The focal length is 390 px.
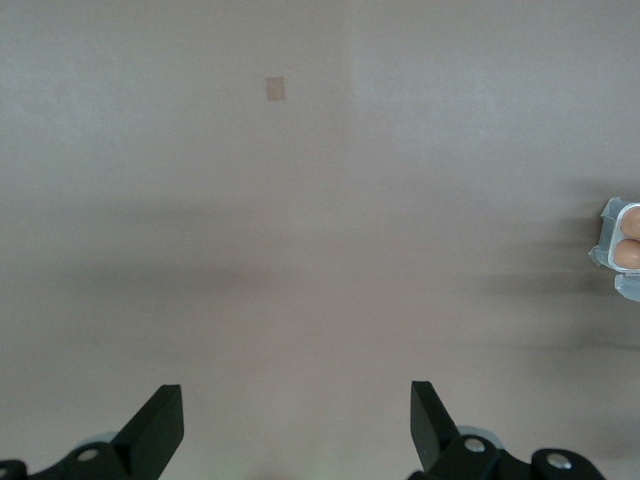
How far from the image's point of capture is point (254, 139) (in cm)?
52.6

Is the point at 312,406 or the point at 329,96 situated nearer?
the point at 329,96

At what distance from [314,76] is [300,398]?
48.4 centimetres

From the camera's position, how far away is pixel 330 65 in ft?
1.661

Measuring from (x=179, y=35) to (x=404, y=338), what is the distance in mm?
530

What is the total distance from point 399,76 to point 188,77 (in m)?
0.278

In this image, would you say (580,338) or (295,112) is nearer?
(295,112)

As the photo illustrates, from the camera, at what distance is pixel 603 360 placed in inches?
24.36

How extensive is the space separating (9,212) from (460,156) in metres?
0.639

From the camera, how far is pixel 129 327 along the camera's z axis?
58.7 cm

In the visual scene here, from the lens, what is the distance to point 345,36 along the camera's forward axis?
499 mm

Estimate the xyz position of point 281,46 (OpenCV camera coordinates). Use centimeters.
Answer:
(-5.4, -25.7, 50.0)

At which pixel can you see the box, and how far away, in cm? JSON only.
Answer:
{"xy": [622, 245], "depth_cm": 53.8}

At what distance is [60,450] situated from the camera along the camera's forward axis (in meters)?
0.636

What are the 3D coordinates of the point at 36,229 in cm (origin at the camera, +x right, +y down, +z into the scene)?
(-41.0, -2.1, 54.9)

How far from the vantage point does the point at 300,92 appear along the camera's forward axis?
514mm

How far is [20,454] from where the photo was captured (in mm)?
636
